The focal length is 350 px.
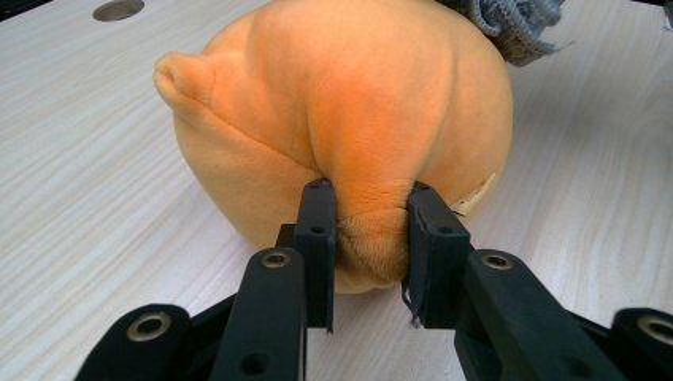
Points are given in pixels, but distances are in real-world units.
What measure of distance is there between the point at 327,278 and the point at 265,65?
6.8cm

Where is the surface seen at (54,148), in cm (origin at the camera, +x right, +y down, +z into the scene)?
(-18.5, -2.8, 22.5)

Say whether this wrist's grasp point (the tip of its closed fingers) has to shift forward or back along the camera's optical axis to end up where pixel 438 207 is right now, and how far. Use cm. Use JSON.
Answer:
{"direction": "back", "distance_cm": 2.7}

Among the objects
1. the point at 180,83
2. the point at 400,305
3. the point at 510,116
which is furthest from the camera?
the point at 400,305

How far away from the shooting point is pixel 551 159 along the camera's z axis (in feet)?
0.667

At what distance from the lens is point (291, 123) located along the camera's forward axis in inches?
4.32

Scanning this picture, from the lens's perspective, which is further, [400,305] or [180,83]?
[400,305]

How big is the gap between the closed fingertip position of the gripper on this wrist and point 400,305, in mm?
63

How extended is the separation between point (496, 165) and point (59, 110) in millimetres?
293

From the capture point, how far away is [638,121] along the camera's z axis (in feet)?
0.718

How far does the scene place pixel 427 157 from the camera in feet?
0.313

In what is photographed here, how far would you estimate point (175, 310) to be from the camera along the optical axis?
0.060 metres

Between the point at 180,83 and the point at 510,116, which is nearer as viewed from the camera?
the point at 180,83

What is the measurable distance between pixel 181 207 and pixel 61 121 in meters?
0.132

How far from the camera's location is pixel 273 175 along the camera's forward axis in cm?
10.7

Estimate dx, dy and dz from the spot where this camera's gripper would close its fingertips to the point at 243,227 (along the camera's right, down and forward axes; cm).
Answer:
(-4.6, 0.7, 2.1)

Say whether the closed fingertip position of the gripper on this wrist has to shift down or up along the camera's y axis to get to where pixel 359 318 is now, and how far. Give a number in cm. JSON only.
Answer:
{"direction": "down", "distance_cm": 4.9}

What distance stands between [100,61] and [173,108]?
252 millimetres

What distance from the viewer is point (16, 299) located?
16.2 cm

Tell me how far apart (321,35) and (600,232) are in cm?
16.8

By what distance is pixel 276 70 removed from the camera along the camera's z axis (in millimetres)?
114

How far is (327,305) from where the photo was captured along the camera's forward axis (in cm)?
7.8

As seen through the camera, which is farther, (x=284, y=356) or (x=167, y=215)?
(x=167, y=215)

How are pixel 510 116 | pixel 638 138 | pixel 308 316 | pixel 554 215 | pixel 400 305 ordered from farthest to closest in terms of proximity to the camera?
pixel 638 138 > pixel 554 215 > pixel 400 305 > pixel 510 116 > pixel 308 316

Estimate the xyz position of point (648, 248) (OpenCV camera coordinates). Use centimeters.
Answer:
(15.1, 2.8, 16.5)

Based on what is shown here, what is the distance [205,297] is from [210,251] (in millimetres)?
24

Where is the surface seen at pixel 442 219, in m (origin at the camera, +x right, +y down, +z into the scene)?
(0.025, 0.007, 0.081)
